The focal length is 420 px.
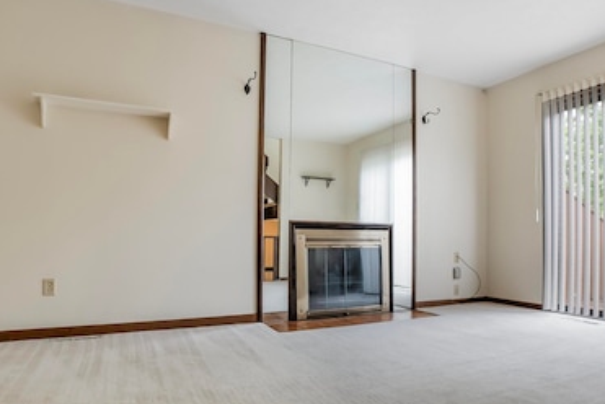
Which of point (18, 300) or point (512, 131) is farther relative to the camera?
point (512, 131)

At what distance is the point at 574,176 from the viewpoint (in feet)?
12.1

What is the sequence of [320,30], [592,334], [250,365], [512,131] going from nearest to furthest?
[250,365] → [592,334] → [320,30] → [512,131]

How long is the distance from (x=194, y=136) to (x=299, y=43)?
4.08ft

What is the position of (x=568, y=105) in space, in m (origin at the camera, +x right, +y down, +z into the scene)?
(2.49, -0.89, 3.85)

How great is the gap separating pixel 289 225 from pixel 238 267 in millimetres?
565

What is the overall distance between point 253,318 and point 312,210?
1.06 metres

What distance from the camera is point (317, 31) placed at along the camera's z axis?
3.64 metres

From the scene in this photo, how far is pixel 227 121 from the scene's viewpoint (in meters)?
3.51

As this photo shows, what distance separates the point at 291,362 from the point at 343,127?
8.03 feet

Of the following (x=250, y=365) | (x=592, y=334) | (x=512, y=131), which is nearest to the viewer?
(x=250, y=365)

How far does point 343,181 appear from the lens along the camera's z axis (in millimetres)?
3962

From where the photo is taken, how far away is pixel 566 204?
3.75m

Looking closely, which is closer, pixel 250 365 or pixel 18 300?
pixel 250 365

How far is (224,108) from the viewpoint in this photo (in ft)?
11.5

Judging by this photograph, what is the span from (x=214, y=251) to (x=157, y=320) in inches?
25.7

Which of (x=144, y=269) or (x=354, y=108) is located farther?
(x=354, y=108)

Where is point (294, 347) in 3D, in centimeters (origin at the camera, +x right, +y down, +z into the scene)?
(-4, 92, 257)

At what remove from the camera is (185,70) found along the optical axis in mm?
3421

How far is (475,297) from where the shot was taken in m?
4.50

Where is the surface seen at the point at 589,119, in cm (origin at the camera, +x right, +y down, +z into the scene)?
(256, -72, 364)

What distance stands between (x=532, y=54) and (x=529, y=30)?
1.80 feet

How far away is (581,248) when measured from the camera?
3.57 meters
